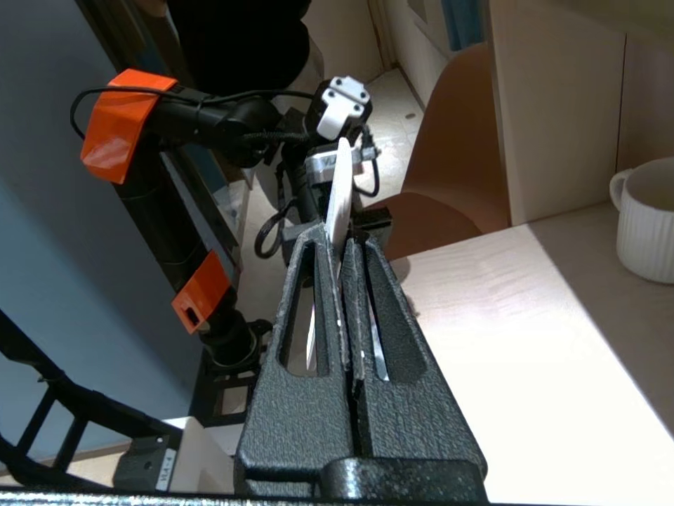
which one closer to camera, point <411, 105> or point <412, 22>?
point <412, 22>
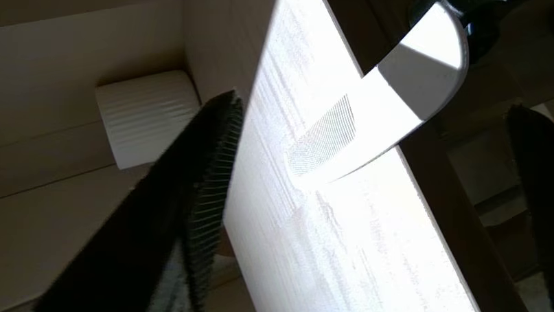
which one closer to camera, point <434, 245> or point <95, 209>?
point <434, 245>
